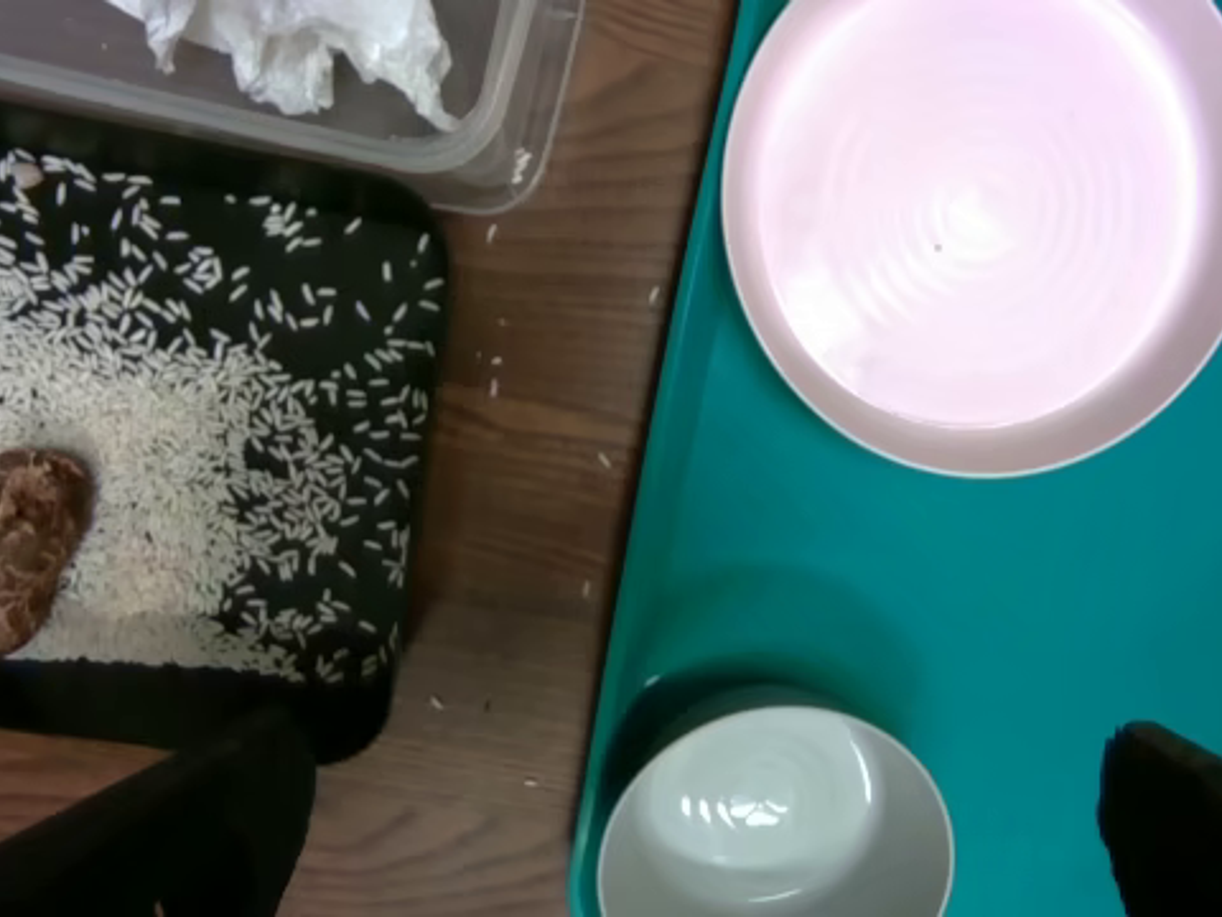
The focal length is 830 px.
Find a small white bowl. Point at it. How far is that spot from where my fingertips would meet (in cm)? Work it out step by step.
Where the fingertips would meet: at (701, 754), depth ≈ 9.5 cm
Small white bowl: at (777, 818), depth ≈ 32.1 cm
Ahead = object depth - fingertip depth = 32.1 - 9.5 = 22.6 cm
Right of the fingertips ≈ 2.7 cm
Down from the fingertips ≈ 10.5 cm
Total distance = √(ahead² + right² + down²) = √(22.6² + 2.7² + 10.5²) = 25.1 cm
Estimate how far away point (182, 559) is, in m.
0.29
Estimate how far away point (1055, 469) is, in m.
0.31
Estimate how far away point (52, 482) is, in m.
0.27
